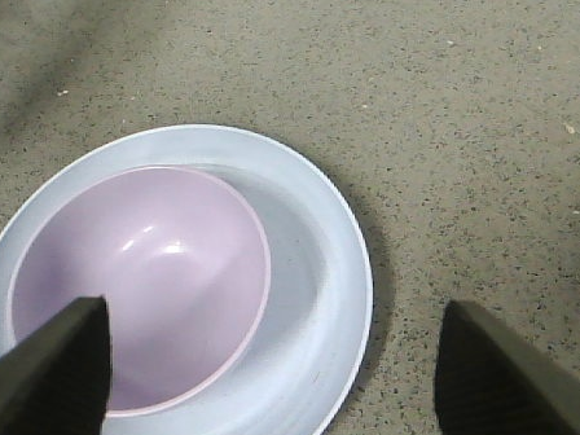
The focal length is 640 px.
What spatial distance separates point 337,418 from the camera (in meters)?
0.34

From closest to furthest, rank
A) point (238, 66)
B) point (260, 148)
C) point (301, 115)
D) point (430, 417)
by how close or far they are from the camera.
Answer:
point (430, 417), point (260, 148), point (301, 115), point (238, 66)

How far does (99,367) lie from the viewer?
112 mm

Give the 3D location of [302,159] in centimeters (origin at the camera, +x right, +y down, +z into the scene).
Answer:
(0.8, -3.5, 38.7)

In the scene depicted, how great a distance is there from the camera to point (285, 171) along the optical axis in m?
0.39

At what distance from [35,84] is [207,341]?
26.3 centimetres

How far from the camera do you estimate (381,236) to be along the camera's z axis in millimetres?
393

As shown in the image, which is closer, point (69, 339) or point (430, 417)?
point (69, 339)

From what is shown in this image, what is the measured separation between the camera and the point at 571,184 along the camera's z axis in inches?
15.61

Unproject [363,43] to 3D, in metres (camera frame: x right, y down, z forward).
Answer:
(0.054, -0.130, 0.471)

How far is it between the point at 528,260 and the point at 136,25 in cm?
34.4

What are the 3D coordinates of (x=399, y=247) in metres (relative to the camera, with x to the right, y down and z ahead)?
(0.066, 0.018, 0.388)

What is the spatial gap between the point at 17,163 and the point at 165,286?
161mm

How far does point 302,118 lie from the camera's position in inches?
17.44

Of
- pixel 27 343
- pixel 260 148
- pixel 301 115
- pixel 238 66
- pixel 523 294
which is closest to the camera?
pixel 27 343

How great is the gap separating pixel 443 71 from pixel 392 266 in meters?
0.15

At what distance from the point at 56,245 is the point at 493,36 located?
329mm

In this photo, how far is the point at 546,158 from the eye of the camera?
407 millimetres

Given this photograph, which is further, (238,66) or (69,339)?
(238,66)

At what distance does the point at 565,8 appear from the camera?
467 millimetres

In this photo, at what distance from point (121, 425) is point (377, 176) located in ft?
0.69

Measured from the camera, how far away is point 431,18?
47.6 cm

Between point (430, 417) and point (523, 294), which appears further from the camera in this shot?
point (523, 294)
